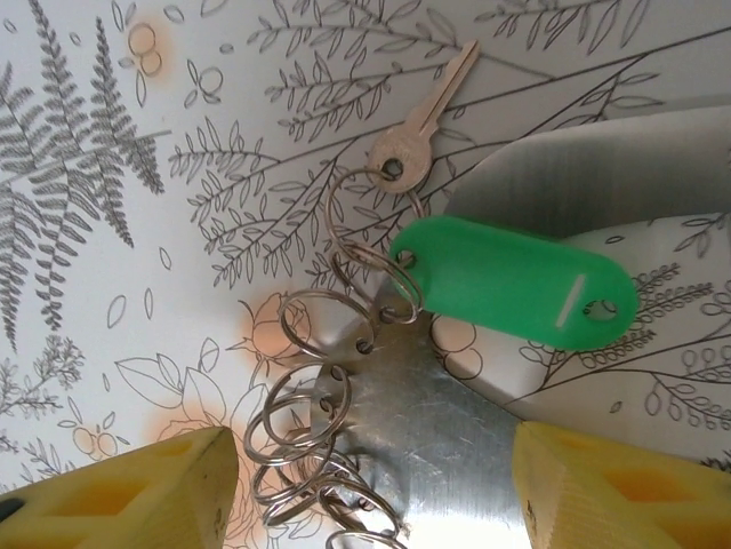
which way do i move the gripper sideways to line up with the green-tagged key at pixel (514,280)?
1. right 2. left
1.
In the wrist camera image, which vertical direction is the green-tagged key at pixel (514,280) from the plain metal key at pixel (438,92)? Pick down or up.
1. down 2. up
1.
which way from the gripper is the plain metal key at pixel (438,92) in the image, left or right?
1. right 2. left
1.
